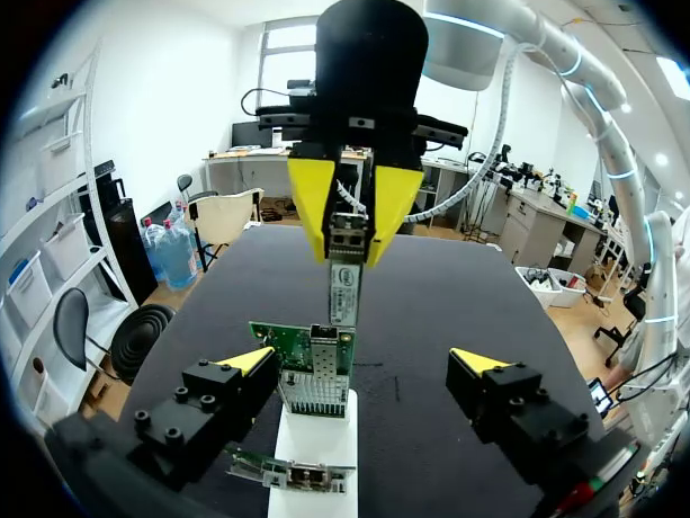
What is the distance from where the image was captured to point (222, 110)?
89.17 inches

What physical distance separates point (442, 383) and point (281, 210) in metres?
2.806

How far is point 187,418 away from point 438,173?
2.689 m

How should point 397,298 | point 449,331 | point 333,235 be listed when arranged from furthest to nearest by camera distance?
point 397,298 > point 449,331 > point 333,235

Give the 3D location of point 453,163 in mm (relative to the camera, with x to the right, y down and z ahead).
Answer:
(1167, -1057, 2257)

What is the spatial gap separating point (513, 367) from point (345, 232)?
0.084 meters

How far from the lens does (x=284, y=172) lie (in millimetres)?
2793

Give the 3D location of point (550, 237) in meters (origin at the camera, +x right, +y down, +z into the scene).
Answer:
(1.646, -0.193, 1.364)

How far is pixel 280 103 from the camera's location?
2523mm

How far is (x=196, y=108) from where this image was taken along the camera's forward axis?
1813mm

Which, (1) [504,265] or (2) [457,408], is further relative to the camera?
(1) [504,265]

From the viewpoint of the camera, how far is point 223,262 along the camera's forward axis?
0.443 meters

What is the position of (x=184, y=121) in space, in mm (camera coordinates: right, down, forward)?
(-1693, -1426, 1716)

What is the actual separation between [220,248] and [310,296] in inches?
63.23

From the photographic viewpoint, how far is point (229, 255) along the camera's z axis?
469 mm

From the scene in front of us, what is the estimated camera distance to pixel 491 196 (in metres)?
1.962

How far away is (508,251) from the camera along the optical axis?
1660mm

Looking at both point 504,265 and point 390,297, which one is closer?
point 390,297

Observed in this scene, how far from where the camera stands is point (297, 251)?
0.492 meters

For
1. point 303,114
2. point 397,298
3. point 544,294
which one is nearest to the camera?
point 303,114

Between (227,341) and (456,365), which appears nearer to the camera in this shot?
(456,365)

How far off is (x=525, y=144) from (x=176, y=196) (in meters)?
4.113

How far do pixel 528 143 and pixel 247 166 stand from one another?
3.684 meters
